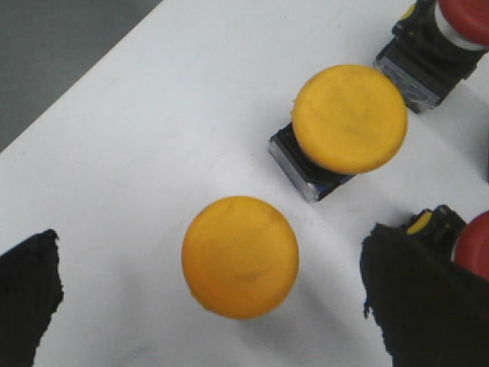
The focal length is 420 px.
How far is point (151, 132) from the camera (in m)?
0.221
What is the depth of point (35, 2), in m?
1.108
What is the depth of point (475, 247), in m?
0.134
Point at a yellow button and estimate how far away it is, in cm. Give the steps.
Location: (240, 259)
Edges: (240, 196), (240, 318)
Size in the image = 318 − 196 = 122 px
True size ≈ 3.8 cm
Distance = focal length × true size ÷ size in the image = 420 × 3.8 ÷ 122 = 13.1 cm
